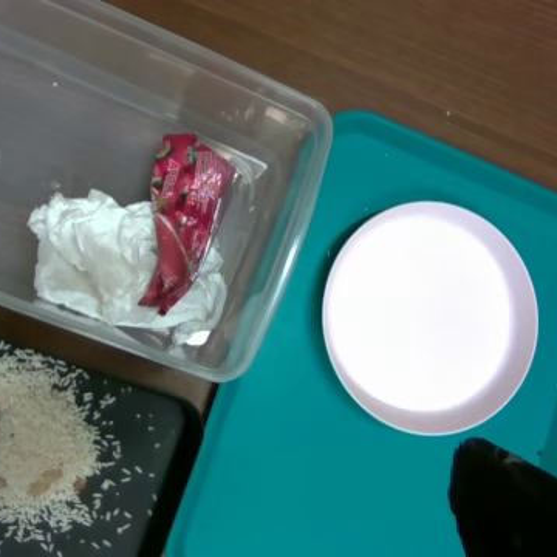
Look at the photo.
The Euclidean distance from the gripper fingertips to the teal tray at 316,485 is 33.9 centimeters.
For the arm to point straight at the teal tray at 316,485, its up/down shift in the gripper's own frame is 24.9 centimeters down.
